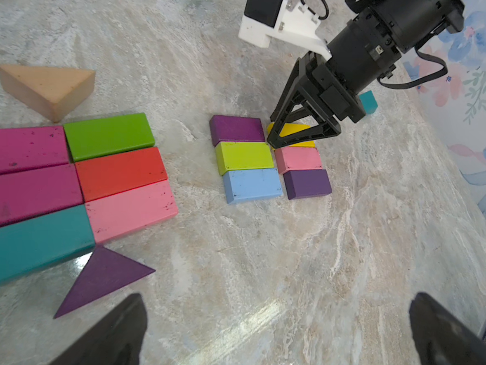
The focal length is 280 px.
Prompt: How far apart are the fingertips and the purple prism located at (99,278)? Measure in millimetres.
Response: 141 millimetres

Prompt: How far apart are the fingertips and the tan prism located at (48,87)? Measure in millimetres.
Response: 216 millimetres

